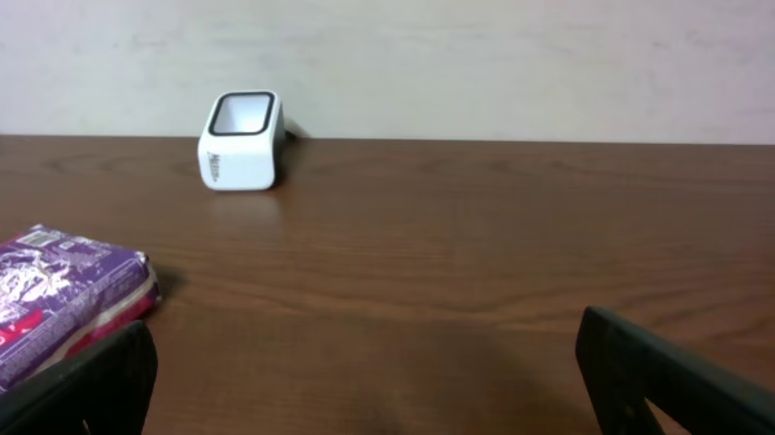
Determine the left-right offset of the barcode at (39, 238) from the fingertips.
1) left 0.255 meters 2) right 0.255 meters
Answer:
1) left 0.255 meters
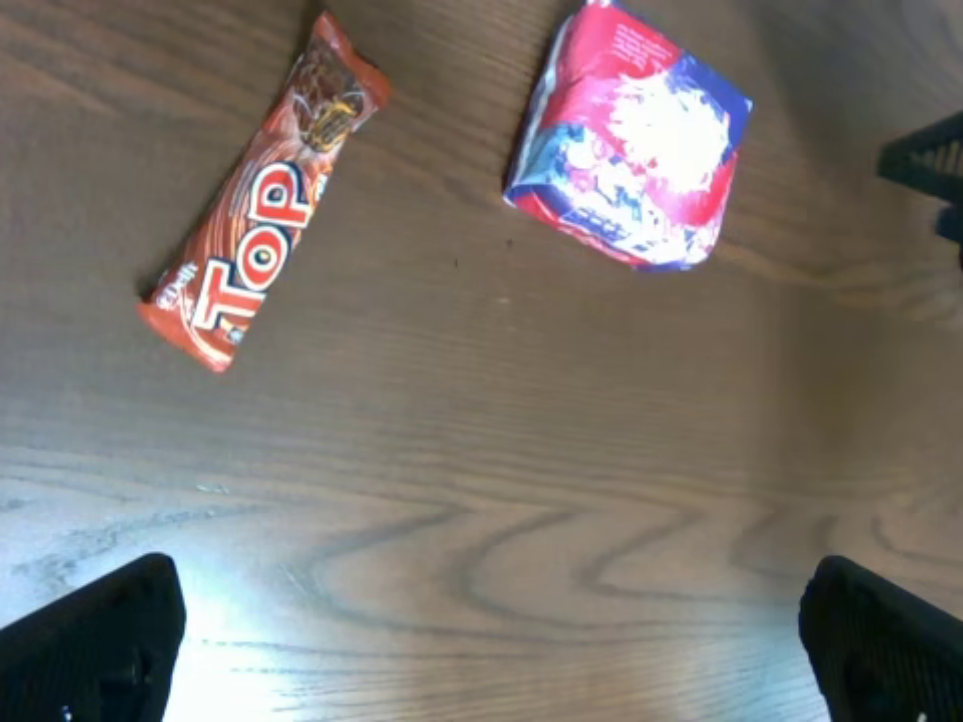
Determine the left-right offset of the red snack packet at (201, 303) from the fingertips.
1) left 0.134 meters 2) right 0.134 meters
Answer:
1) left 0.134 meters
